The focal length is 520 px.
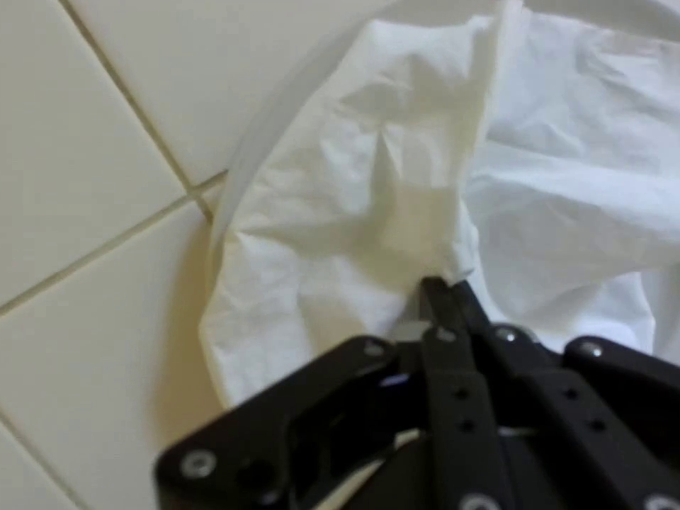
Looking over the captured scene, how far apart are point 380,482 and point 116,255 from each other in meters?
0.14

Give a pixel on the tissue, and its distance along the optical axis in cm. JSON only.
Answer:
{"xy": [380, 184], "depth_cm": 16.7}

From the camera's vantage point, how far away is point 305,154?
0.17 metres

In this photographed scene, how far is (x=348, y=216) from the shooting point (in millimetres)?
173

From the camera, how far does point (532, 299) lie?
6.94 inches

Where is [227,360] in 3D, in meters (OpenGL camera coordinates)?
(-0.040, -0.038, -0.186)

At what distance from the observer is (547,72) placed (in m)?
0.17

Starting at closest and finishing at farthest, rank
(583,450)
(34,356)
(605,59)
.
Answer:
(583,450) < (605,59) < (34,356)

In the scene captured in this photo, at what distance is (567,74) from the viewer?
0.545 ft

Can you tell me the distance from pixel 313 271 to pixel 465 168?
0.06 m

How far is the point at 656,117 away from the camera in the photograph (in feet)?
0.55

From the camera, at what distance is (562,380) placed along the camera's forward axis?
10.1 cm

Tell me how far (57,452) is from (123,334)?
0.06m

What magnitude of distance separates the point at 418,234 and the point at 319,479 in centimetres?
8.5

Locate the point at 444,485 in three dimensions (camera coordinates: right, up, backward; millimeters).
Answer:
(15, -32, -73)

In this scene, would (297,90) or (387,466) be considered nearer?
(387,466)

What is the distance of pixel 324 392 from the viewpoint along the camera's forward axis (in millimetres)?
104

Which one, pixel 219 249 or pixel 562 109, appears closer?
pixel 562 109
